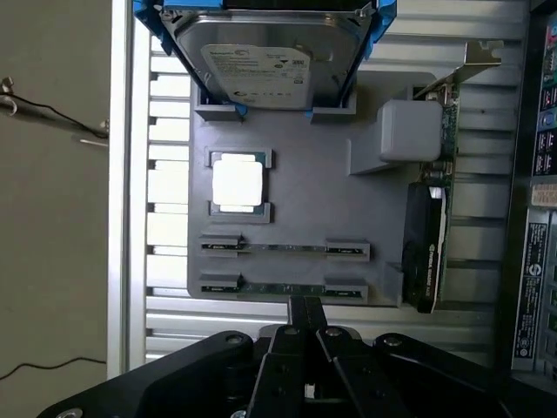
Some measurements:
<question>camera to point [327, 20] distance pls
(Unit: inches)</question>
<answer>6.1</answer>
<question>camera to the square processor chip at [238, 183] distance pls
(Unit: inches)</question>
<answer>11.6</answer>
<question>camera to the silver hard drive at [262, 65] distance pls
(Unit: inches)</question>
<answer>8.1</answer>
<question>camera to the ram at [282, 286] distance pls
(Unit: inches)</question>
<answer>12.1</answer>
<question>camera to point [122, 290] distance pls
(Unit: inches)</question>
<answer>12.7</answer>
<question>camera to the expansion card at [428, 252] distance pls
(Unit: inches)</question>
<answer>9.2</answer>
